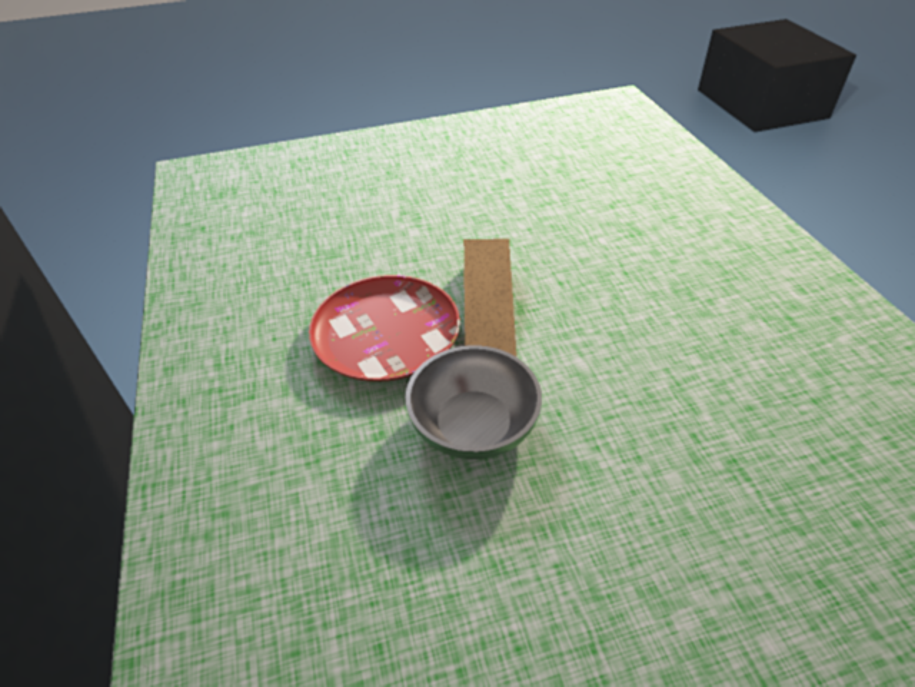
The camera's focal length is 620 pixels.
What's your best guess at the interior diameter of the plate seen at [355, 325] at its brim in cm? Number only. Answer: 14
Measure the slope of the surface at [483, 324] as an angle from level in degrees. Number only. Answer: 15
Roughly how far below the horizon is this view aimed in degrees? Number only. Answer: 46
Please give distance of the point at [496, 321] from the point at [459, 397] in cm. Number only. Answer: 10
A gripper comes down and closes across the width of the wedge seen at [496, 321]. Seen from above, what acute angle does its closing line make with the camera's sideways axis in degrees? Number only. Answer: 1
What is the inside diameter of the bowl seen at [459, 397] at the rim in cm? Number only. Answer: 11
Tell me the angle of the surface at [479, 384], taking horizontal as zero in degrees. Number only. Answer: 36
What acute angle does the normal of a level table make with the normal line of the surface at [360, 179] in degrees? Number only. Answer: 0
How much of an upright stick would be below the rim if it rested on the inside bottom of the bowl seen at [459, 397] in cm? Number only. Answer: 3
